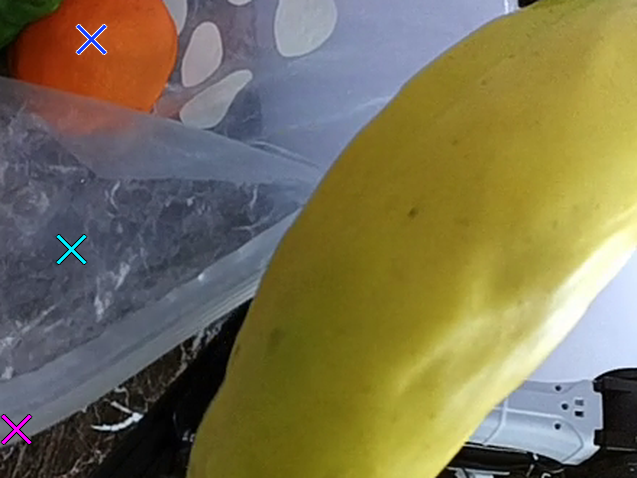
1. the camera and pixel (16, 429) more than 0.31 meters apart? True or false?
false
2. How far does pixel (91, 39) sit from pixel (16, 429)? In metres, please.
0.192 meters
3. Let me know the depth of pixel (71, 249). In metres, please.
0.248 meters
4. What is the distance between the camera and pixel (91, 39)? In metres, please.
0.160 meters
